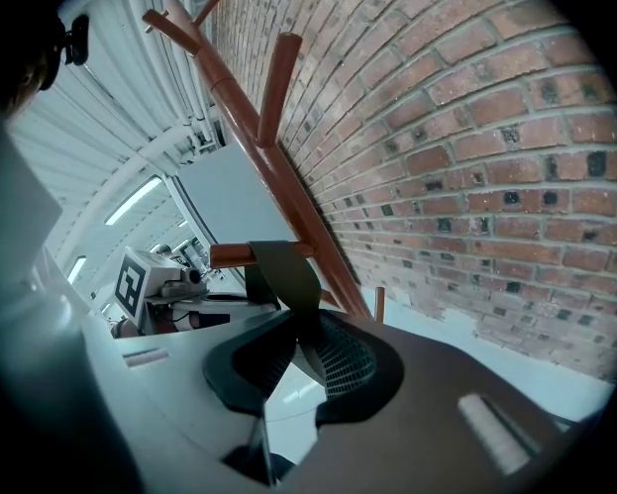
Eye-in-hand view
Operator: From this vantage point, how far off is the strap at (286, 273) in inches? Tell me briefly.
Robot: 4.1 inches, roughly.
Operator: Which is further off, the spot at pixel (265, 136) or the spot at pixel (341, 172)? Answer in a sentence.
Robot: That's the spot at pixel (341, 172).
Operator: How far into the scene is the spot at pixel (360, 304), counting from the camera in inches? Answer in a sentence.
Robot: I'd estimate 6.9 inches.
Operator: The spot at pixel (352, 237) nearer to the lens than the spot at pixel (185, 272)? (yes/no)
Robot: no
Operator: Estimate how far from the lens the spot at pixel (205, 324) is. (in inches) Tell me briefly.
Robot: 4.5 inches, roughly.
